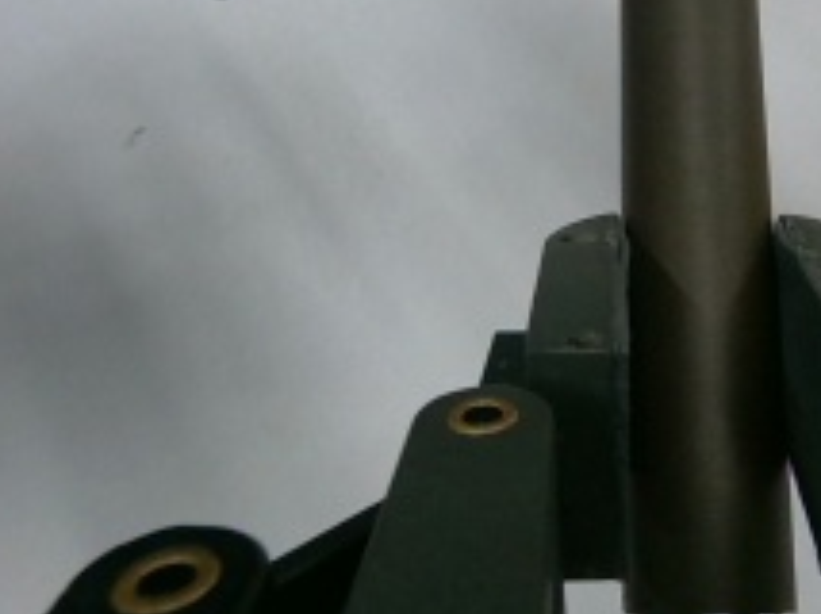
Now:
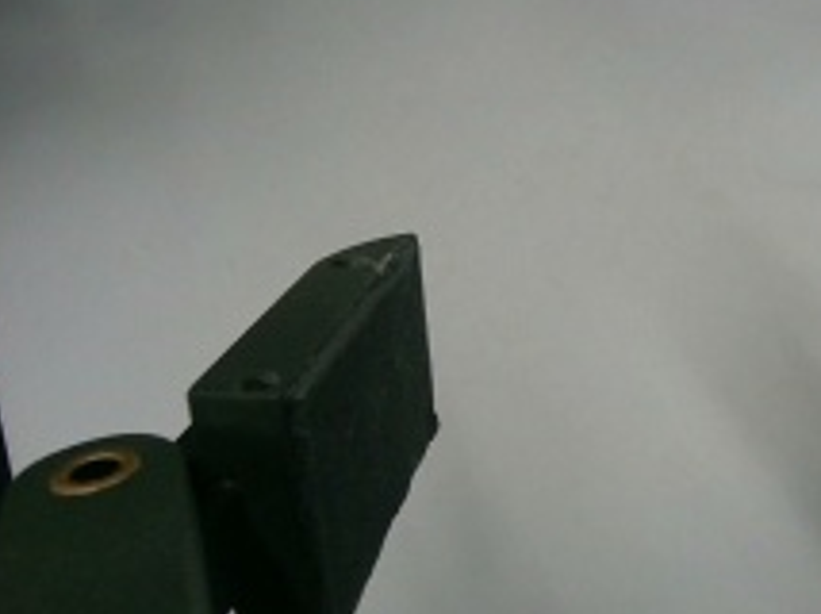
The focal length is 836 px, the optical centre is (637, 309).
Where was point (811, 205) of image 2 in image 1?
out of view
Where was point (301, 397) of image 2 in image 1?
on the gripper
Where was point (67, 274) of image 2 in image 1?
out of view
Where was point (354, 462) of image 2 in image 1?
on the gripper
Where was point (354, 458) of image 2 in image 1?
on the gripper
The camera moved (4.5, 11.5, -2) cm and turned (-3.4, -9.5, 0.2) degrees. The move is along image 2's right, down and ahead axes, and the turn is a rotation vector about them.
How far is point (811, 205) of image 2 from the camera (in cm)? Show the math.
Match in image 1: out of view, so can't triangulate
Estimated depth ≈ 16.8 cm
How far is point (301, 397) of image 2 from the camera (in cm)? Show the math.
Match in image 1: it moves with the camera, so can't triangulate
Estimated depth ≈ 7.0 cm
